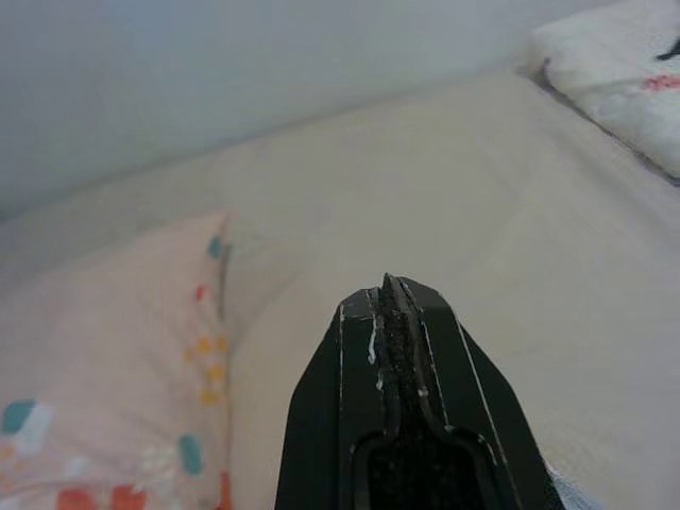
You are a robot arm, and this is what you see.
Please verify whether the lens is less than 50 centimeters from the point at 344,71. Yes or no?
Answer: No.
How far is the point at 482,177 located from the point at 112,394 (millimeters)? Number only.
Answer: 515
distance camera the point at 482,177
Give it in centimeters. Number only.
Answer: 61.2
